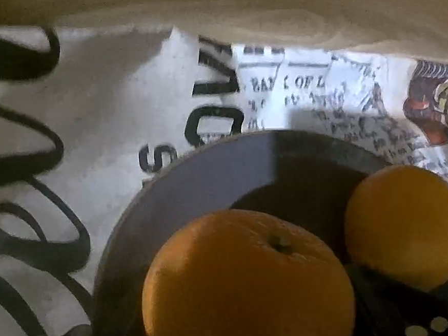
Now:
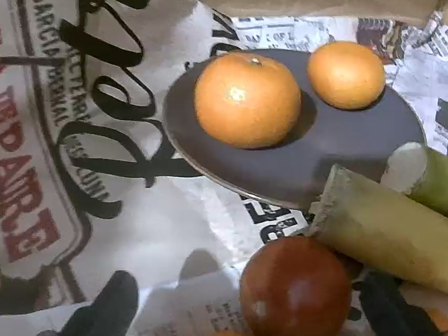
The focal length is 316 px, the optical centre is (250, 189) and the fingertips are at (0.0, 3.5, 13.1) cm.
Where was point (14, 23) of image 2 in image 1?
out of view
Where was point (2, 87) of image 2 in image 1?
out of view
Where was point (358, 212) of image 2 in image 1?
out of view
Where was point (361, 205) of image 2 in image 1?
out of view
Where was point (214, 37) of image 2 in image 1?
[197, 97]
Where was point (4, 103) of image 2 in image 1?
out of view
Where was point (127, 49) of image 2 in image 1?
[29, 152]
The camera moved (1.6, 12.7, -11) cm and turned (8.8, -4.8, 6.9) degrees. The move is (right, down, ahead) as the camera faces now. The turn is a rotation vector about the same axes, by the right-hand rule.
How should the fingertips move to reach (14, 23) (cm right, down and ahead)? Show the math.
Match in image 1: out of view, so can't triangulate
Depth ≈ 14.1 cm
Right of the camera ≈ -15.4 cm
Down from the camera ≈ -10.8 cm
From the fingertips = (right, down, depth) − fingertips = (-15.4, -10.8, 14.1) − (0.0, 3.5, 13.1) = (-15.4, -14.3, 1.0) cm
Between the fingers? no
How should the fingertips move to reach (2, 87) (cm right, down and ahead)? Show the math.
Match in image 1: out of view, so can't triangulate
Depth ≈ 15.9 cm
Right of the camera ≈ -17.0 cm
Down from the camera ≈ -7.0 cm
From the fingertips = (right, down, depth) − fingertips = (-17.0, -7.0, 15.9) − (0.0, 3.5, 13.1) = (-17.0, -10.5, 2.8) cm
Between the fingers? no
